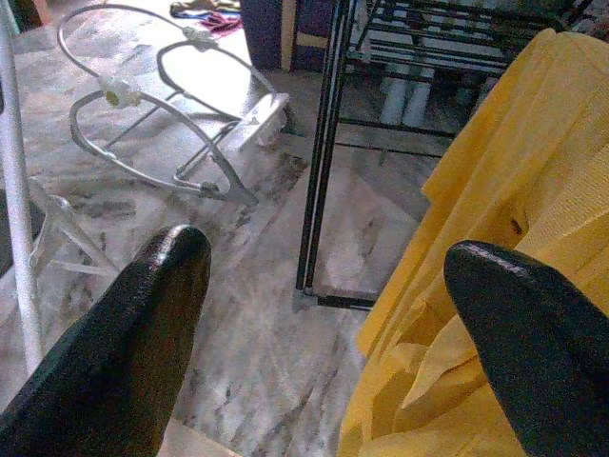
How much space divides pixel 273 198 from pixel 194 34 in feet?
1.711

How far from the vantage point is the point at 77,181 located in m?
1.059

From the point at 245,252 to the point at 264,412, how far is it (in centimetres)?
37.4

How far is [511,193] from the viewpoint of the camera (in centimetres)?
25.2

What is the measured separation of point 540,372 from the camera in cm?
6.8

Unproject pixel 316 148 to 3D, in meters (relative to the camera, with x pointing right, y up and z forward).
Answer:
(0.018, 0.150, 0.723)

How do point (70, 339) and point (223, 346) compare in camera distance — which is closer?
point (70, 339)

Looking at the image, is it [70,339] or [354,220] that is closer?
[70,339]

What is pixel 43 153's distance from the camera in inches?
43.73

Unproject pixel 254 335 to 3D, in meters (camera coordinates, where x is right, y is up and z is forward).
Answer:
(-0.112, -0.230, 0.832)

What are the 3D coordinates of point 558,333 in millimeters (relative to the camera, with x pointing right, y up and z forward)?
(42, -17, 64)

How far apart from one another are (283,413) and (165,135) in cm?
90.4

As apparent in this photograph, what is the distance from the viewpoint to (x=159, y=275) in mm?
73

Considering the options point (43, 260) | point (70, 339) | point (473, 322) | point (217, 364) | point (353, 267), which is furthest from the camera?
point (353, 267)

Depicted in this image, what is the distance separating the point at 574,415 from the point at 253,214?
3.272 ft

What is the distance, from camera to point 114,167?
43.77 inches

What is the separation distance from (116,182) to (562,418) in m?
1.170

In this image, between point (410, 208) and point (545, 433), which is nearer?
point (545, 433)

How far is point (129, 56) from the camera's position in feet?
4.844

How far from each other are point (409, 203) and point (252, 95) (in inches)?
27.37

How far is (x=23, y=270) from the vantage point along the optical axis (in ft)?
1.569

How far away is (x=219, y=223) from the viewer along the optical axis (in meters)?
1.009

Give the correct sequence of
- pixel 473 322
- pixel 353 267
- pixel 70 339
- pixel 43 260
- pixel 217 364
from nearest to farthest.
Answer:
1. pixel 70 339
2. pixel 473 322
3. pixel 43 260
4. pixel 217 364
5. pixel 353 267
